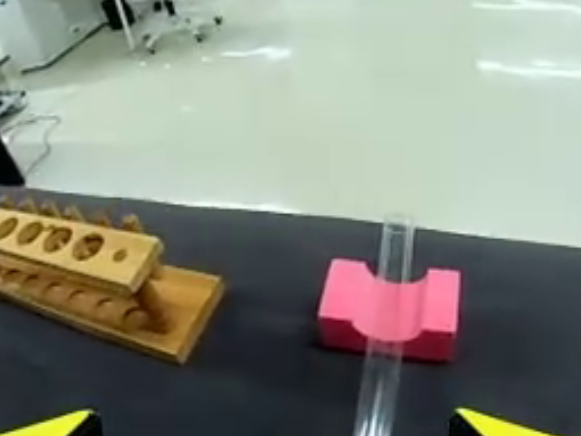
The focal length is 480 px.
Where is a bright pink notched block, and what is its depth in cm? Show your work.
Position in the image: (425, 323)
Opposite edges: (321, 303), (457, 317)
Apparent span = sqrt((457 - 321)^2 + (317 - 303)^2) = 137 px
Real span: about 7.8 cm
Distance from the camera = focal length * real span / apparent span = 480 * 7.8 / 137 = 27.3 cm
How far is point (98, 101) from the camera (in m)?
2.52
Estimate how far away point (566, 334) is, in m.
0.27
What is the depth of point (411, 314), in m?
0.28
